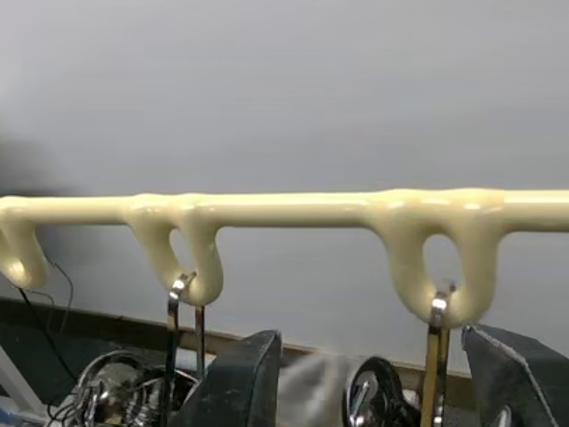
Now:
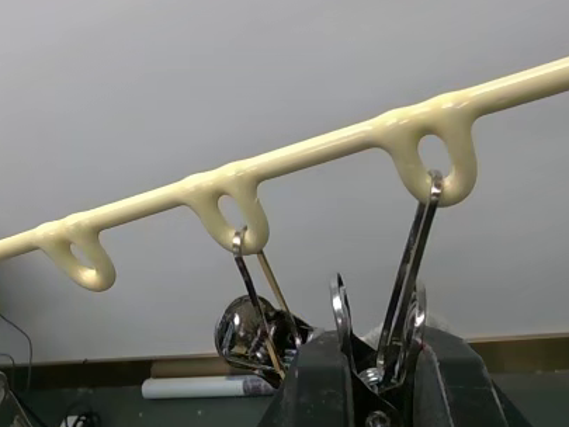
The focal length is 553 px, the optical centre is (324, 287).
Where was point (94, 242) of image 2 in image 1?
moved
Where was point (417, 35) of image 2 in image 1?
[517, 60]
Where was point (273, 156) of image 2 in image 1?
moved
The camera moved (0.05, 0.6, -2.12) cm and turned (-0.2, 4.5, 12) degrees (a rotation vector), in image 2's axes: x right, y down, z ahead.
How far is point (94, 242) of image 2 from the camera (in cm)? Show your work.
Same point in image 1: it moved, so can't triangulate
Estimated depth ≈ 13.2 cm
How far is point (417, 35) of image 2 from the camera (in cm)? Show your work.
Same point in image 1: (517, 60)
Lens distortion: small
Without the rotation = (517, 60) rotated by (0.2, -4.5, -12) degrees = (420, 32)
Disparity in x = 420 − 417 = 3 px, too small to triangulate
Estimated depth ≈ 70.8 cm
